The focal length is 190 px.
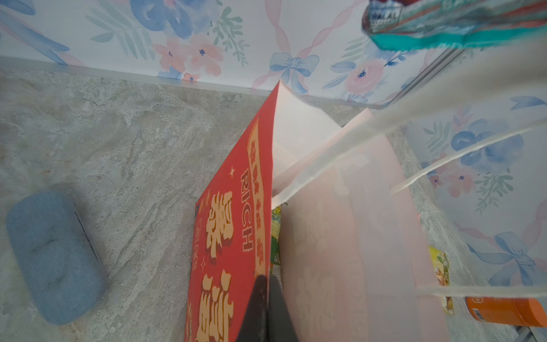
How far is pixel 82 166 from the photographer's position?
30.8 cm

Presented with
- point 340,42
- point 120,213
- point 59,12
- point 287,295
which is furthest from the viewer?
point 340,42

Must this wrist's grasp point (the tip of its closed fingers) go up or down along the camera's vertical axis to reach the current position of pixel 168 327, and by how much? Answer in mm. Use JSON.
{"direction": "down", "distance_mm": 145}

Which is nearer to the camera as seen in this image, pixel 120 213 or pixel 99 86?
pixel 120 213

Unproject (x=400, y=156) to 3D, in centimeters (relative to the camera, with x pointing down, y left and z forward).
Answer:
(-5.9, -44.9, 64.9)

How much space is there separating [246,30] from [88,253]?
1.534ft

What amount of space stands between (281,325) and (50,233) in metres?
0.322

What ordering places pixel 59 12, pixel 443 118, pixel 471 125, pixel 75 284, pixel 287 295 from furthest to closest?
pixel 443 118, pixel 471 125, pixel 59 12, pixel 75 284, pixel 287 295

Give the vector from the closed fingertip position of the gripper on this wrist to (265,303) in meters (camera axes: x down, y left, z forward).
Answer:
(-0.005, 0.001, -0.020)

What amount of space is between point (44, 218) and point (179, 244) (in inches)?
6.44

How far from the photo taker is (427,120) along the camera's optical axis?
2.293ft

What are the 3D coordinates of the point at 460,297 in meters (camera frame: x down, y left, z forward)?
(0.285, -0.479, 0.476)

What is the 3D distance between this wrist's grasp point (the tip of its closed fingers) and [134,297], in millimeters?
272

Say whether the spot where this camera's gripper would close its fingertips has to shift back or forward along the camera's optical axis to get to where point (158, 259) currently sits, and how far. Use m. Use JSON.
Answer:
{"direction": "forward", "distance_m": 0.197}

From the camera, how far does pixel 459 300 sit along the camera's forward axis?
0.470m

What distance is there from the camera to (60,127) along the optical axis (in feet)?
1.052

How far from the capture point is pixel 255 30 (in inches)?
16.85

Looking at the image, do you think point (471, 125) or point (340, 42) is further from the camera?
point (471, 125)

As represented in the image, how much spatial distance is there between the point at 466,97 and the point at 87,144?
0.461 m

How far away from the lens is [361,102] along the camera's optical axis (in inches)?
28.43

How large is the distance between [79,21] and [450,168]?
1029mm

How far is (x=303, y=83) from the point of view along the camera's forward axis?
588 millimetres

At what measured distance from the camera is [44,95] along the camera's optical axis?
333mm

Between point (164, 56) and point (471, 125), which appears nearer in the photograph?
point (164, 56)

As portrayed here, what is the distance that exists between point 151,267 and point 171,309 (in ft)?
0.209

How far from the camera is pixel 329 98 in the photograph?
2.135 ft

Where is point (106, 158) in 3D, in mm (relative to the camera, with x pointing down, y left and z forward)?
(-27, 277, 325)
